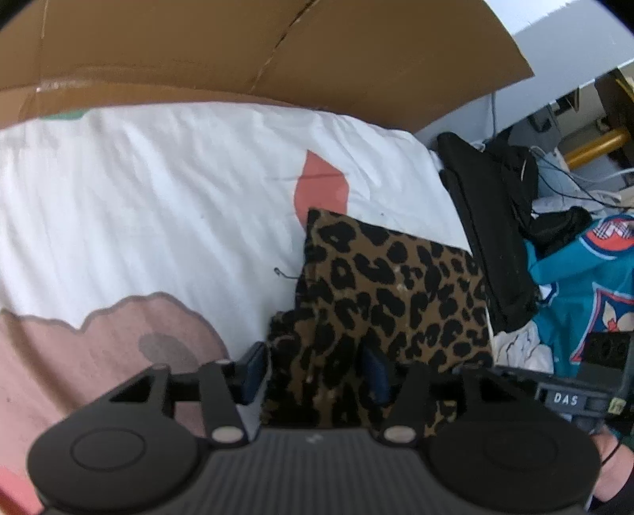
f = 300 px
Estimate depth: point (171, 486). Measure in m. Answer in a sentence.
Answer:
The estimated depth of point (171, 486) from the camera is 0.041 metres.
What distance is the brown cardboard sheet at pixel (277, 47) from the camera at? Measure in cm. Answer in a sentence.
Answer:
Looking through the camera, the brown cardboard sheet at pixel (277, 47) is about 17.5 centimetres away.
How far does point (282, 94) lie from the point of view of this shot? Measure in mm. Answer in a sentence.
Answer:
Relative to the camera, point (282, 94) sits at a depth of 225 millimetres.
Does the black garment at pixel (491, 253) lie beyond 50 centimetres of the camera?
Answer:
No
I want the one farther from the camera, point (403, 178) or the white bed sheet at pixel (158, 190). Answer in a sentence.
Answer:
Checking point (403, 178) against the white bed sheet at pixel (158, 190), the farther from the camera turns out to be point (403, 178).
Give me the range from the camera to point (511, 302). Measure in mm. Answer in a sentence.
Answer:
The camera is separated from point (511, 302) by 369 millimetres.
